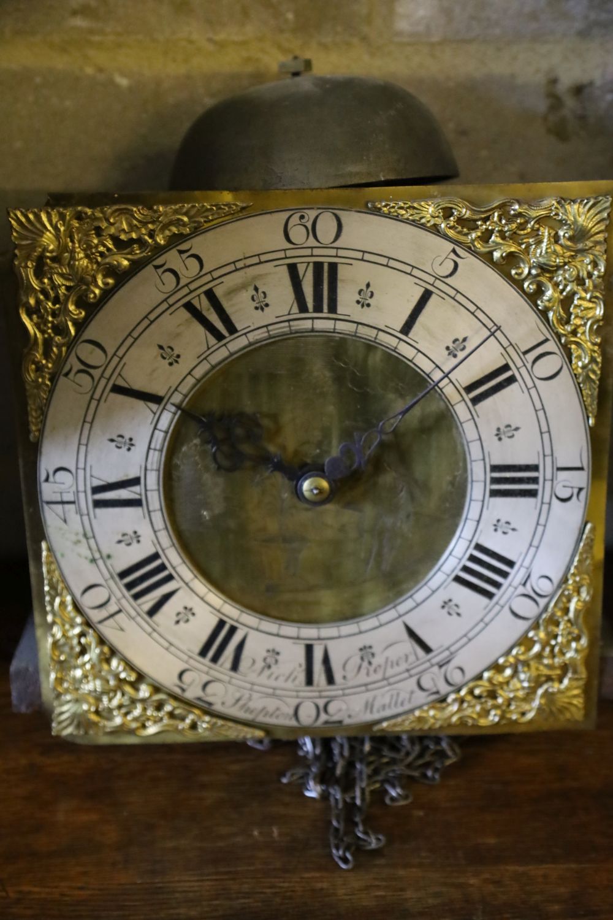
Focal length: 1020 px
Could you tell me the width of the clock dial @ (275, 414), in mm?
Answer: The estimated width of the clock dial @ (275, 414) is 251 mm.
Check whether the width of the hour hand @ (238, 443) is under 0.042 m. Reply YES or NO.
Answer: YES
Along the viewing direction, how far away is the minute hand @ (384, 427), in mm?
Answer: Measured from the camera, the minute hand @ (384, 427) is 464 mm away.
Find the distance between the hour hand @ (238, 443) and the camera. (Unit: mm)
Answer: Relative to the camera, the hour hand @ (238, 443) sits at a depth of 466 mm.
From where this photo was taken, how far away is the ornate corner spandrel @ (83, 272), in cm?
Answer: The camera is separated from the ornate corner spandrel @ (83, 272) by 45.4 cm.
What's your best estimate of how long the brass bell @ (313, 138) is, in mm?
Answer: At full length, the brass bell @ (313, 138) measures close to 119 mm.
